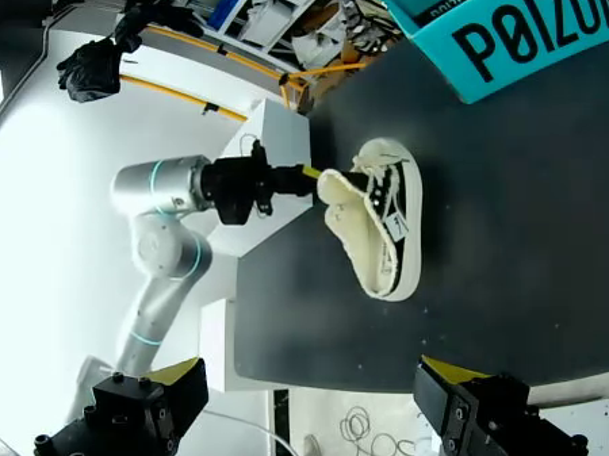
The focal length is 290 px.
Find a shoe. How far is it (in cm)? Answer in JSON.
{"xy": [372, 199], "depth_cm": 35.5}
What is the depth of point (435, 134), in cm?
38.7
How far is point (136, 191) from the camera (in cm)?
40.3
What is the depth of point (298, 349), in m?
0.56
